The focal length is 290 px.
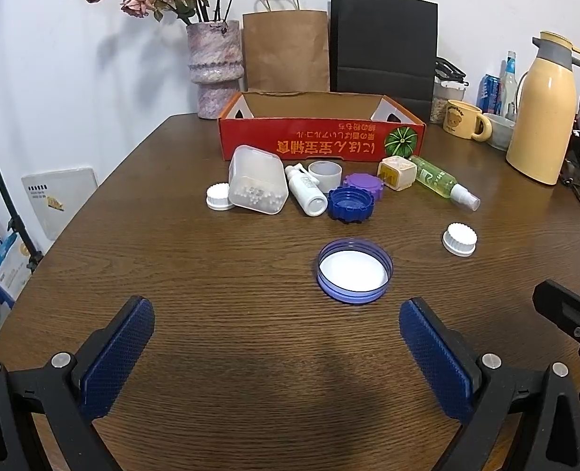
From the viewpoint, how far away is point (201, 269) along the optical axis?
0.848 feet

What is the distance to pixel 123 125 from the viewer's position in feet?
2.352

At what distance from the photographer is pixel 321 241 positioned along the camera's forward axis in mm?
292

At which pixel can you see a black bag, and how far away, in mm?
(384, 44), 529 mm

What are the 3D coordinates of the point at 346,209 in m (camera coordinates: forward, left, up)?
(0.300, -0.060, 0.027)

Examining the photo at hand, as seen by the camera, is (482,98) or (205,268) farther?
(482,98)

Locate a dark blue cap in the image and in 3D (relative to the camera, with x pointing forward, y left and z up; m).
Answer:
(350, 204), at (0.324, -0.068, 0.034)

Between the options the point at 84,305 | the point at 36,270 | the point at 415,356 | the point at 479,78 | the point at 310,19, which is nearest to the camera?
the point at 415,356

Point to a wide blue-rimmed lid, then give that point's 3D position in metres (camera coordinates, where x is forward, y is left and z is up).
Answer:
[354, 270], at (0.256, -0.058, -0.032)

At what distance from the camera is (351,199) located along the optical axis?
0.331 meters

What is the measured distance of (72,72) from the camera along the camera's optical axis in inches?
23.05

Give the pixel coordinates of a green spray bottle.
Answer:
(443, 182)

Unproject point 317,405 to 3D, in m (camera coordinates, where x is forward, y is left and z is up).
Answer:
(0.165, -0.019, -0.111)

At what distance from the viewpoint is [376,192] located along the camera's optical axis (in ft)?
1.135

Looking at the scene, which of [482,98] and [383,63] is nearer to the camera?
[383,63]

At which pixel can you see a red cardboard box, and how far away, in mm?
[320,140], 419 mm

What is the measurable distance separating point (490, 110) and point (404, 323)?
2.942 feet

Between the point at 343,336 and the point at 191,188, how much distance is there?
28.0 cm

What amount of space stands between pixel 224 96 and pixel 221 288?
52.0 centimetres

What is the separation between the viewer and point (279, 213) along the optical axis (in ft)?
1.080

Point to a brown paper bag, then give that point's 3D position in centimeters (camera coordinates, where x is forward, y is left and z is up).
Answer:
(285, 49), at (57.4, 0.6, 43.0)

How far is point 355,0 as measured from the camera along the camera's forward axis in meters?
0.469

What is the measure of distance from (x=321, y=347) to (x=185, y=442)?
0.383 feet
